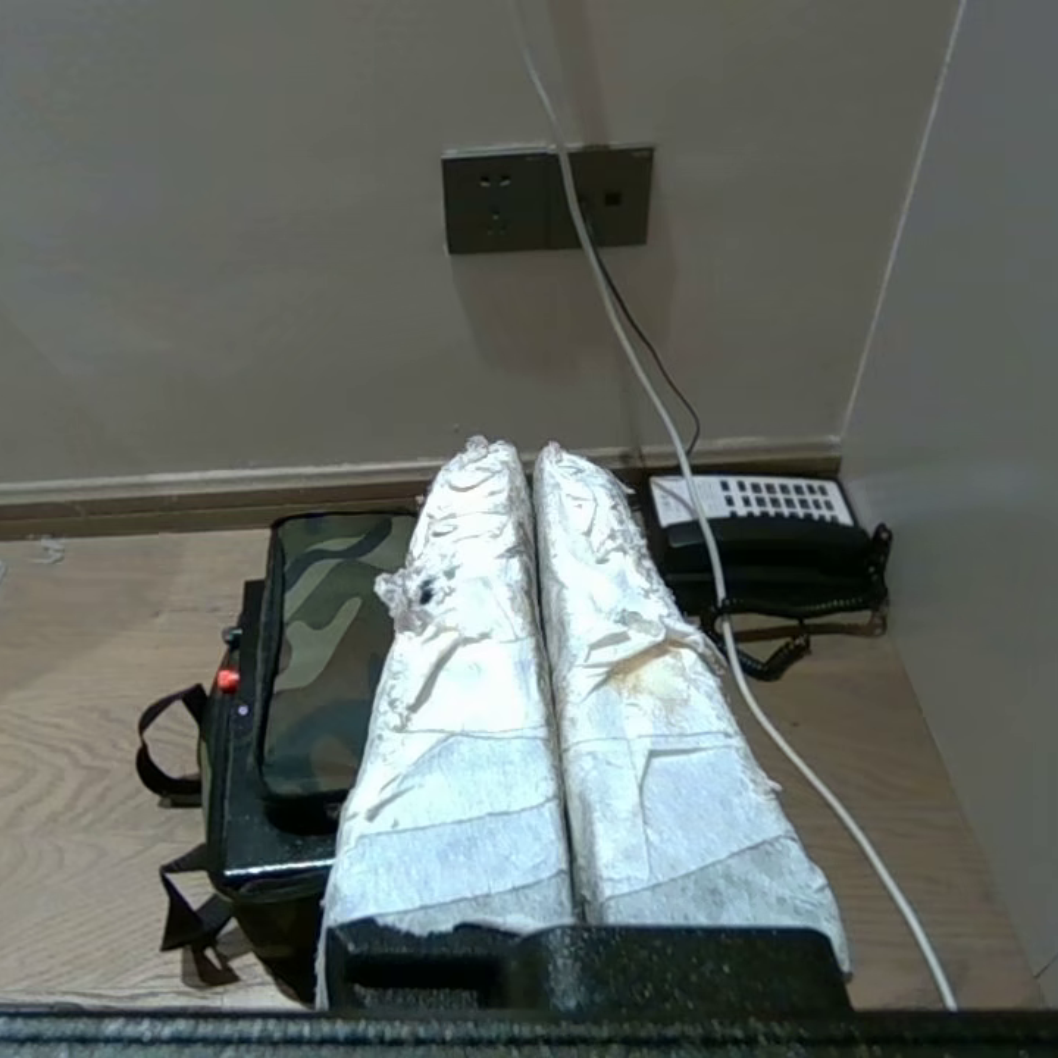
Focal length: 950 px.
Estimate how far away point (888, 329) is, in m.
0.879
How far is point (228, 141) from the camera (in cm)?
77.3
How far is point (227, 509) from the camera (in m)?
1.062
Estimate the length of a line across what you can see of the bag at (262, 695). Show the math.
Actual size ~ 37.8 cm
Opposite edges: (201, 973), (302, 516)
Size in pixels = sqrt((302 - 201)**2 + (973 - 516)**2) = 468 px
